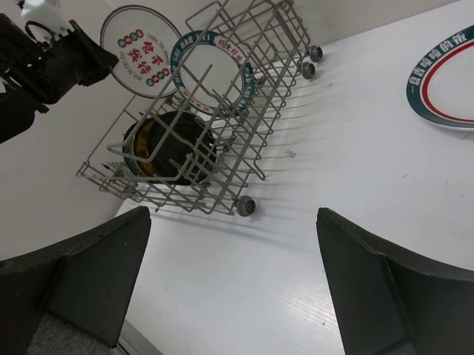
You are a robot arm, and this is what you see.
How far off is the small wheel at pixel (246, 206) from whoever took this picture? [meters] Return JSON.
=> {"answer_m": 0.474}
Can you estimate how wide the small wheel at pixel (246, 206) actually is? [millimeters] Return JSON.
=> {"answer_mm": 32}
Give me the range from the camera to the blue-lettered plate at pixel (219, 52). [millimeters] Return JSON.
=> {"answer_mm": 653}
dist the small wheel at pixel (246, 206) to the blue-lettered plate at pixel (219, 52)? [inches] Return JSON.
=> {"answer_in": 14.9}
